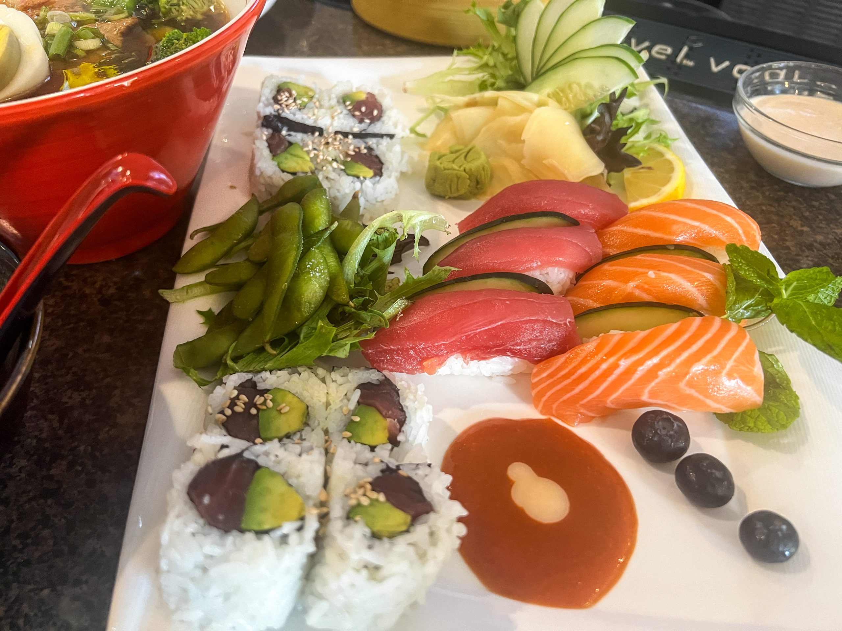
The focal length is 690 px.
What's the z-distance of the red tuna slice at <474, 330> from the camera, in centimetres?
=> 22.9 centimetres
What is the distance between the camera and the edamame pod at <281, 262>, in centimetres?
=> 22.3 centimetres
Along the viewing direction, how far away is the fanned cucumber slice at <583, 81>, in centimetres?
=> 32.2 centimetres
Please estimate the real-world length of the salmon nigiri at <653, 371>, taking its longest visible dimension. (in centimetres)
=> 7.3 centimetres
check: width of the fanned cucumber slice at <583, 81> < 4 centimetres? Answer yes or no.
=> yes
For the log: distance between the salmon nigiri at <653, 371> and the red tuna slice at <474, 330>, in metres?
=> 0.058 metres
